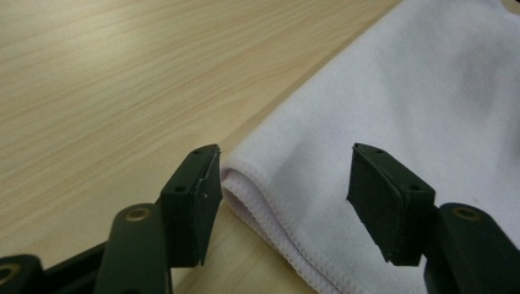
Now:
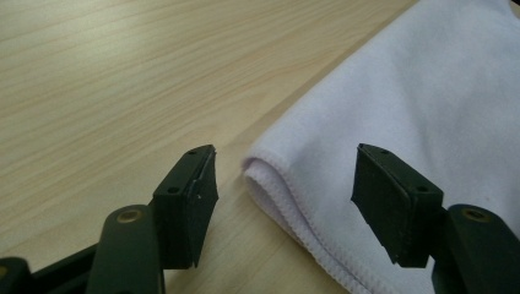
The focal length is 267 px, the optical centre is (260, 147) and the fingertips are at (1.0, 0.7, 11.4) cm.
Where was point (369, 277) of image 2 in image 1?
[351, 287]
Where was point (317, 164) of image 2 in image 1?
[296, 172]
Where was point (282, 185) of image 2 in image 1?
[259, 196]
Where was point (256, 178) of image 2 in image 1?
[232, 189]
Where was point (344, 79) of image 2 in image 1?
[326, 81]
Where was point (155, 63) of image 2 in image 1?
[144, 68]
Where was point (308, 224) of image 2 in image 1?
[287, 235]
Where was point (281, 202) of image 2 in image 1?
[258, 213]
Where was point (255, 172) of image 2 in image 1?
[231, 183]
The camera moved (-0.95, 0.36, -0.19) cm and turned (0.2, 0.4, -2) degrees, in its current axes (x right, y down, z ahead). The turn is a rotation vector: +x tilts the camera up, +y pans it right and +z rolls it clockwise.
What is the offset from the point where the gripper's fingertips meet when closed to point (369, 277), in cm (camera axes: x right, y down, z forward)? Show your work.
Same point in image 1: (351, 287)
Lens distortion: small
Corrected for the turn = (351, 287) rotated by (-0.2, -0.4, 2) degrees = (344, 291)
Disparity in x = 344 - 369 = -25 px
Pixels from centre = 344 - 260 = 84 px
Depth = (focal length * move right - pixels from centre * move ahead) / disparity = (267 * (-0.95) - 84 * (-0.19)) / (-25) = (-253.65 - (-15.96)) / (-25) = -237.69 / (-25) = 9.5 cm
Right of the camera = (x - centre x) * depth / focal length = (369 - 260) * 9.5 / 267 = 3.9 cm
Down from the camera = (y - centre y) * depth / focal length = (277 - 147) * 9.5 / 267 = 4.6 cm
Offset = (right, down, depth) - fingertips = (3.9, 4.6, 9.5) - (1.0, 0.7, 11.4) = (2.9, 3.9, -1.9) cm
Between the fingers? no
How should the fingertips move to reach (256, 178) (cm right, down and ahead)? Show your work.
Same point in image 1: (232, 189)
Lens distortion: small
Corrected for the turn = (232, 189) rotated by (-0.2, -0.4, 2) degrees = (229, 189)
Disparity in x = 229 - 256 = -27 px
Pixels from centre = 229 - 260 = -31 px
Depth = (focal length * move right - pixels from centre * move ahead) / disparity = (267 * (-0.95) - (-31) * (-0.19)) / (-27) = (-253.65 - 5.89) / (-27) = -259.54 / (-27) = 9.6 cm
Right of the camera = (x - centre x) * depth / focal length = (256 - 260) * 9.6 / 267 = -0.1 cm
Down from the camera = (y - centre y) * depth / focal length = (178 - 147) * 9.6 / 267 = 1.1 cm
Offset = (right, down, depth) - fingertips = (-0.1, 1.1, 9.6) - (1.0, 0.7, 11.4) = (-1.1, 0.4, -1.8) cm
Between the fingers? yes
